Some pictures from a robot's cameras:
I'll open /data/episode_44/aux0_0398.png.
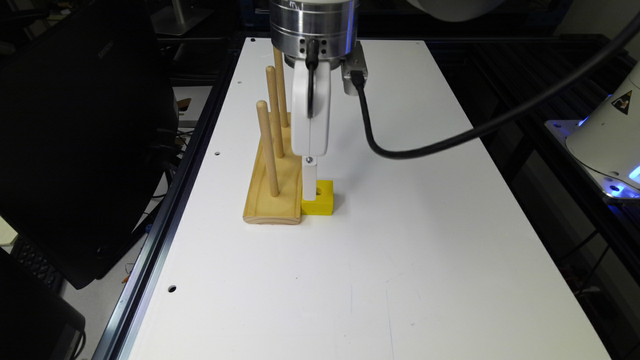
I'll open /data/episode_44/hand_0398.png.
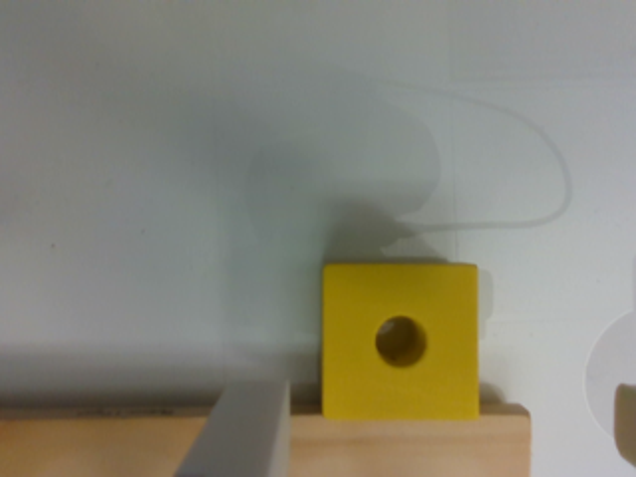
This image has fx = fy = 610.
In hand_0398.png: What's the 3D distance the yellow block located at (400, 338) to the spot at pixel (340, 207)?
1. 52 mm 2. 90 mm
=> 1.
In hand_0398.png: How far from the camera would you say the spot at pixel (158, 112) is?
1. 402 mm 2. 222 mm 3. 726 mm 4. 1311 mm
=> 2.
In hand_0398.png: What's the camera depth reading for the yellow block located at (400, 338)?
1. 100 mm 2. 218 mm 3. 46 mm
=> 2.
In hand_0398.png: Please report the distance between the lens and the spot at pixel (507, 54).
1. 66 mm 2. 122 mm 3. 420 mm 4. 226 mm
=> 4.
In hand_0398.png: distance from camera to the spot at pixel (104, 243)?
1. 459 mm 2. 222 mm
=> 2.
